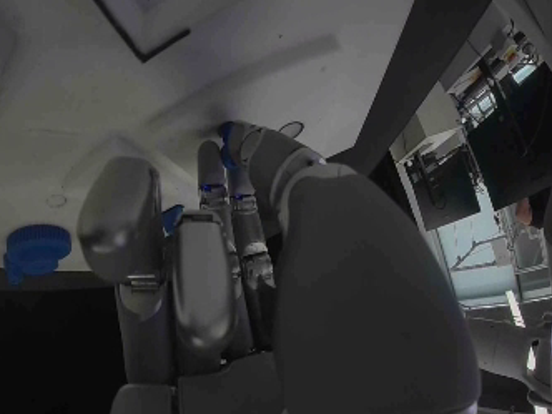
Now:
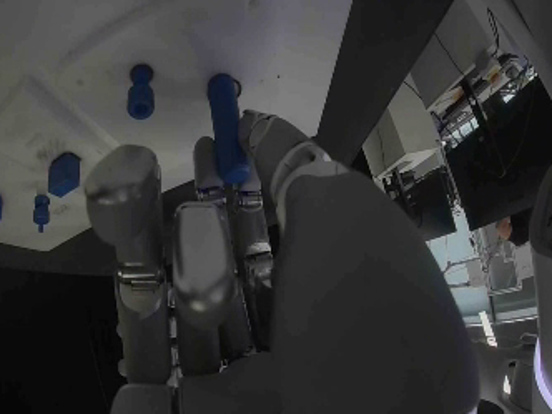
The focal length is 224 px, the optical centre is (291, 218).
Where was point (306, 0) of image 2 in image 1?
[360, 53]
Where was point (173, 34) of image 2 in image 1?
[257, 93]
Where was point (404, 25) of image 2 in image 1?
[433, 52]
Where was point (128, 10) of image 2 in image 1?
[219, 77]
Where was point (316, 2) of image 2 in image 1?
[367, 53]
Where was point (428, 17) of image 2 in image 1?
[453, 42]
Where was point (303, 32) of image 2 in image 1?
[354, 75]
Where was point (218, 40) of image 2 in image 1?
[291, 93]
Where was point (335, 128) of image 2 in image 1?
[369, 137]
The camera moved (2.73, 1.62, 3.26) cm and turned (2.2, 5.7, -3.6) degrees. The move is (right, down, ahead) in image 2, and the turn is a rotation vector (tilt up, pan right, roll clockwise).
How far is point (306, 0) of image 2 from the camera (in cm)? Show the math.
Match in image 1: (360, 53)
Lens distortion: too large to triangulate
Depth by eye: about 9.6 cm
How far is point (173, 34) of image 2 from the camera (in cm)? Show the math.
Match in image 1: (257, 93)
Lens distortion: too large to triangulate
Depth by eye: about 8.1 cm
